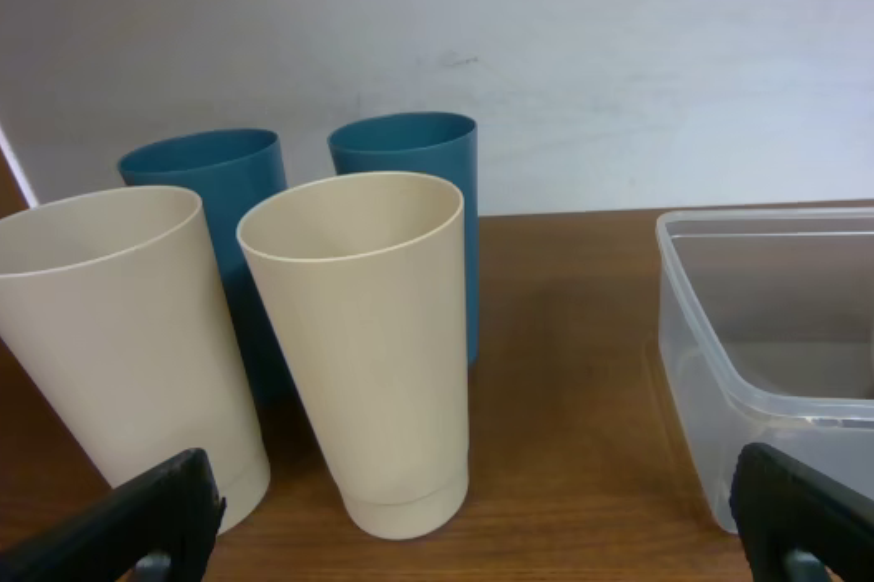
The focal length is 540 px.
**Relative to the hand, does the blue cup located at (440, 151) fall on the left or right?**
left

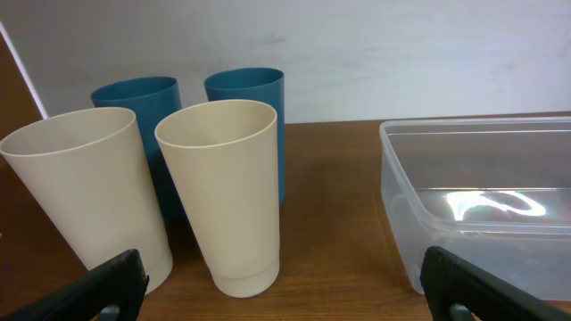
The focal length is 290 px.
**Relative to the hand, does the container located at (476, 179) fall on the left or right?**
right

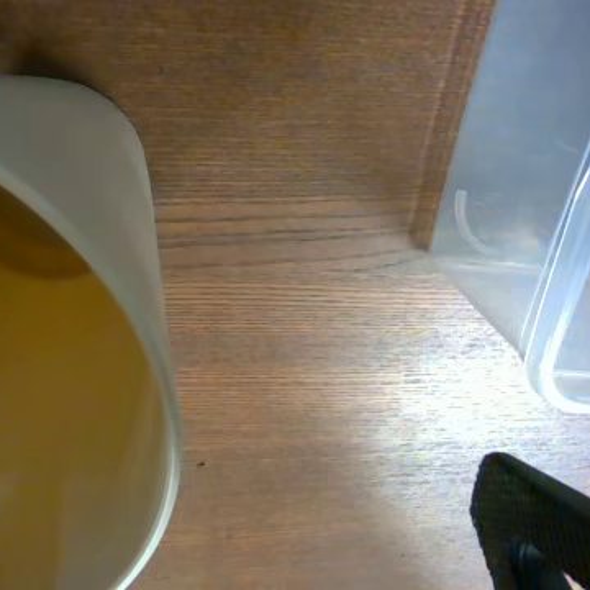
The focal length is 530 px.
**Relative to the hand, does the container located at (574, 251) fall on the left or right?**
right

